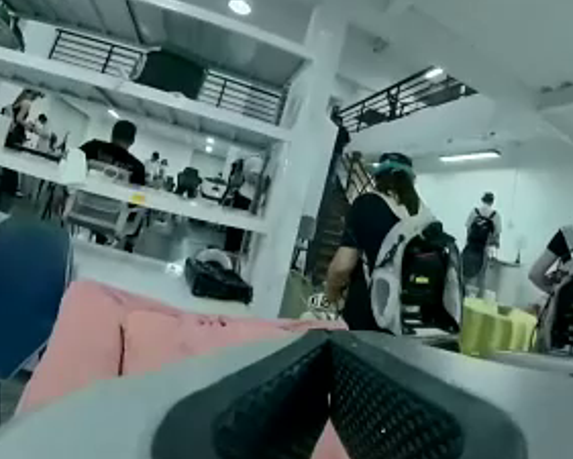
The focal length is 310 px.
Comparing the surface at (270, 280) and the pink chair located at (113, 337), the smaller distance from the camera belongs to the pink chair located at (113, 337).
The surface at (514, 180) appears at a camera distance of 3.56 m.
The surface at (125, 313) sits 0.61 m from the camera.
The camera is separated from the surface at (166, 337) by 0.61 m.
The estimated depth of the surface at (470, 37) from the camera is 1.97 m.
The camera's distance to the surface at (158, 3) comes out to 1.06 m.
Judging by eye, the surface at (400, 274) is 0.93 m from the camera.
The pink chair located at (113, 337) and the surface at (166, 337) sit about 0.10 m from each other.
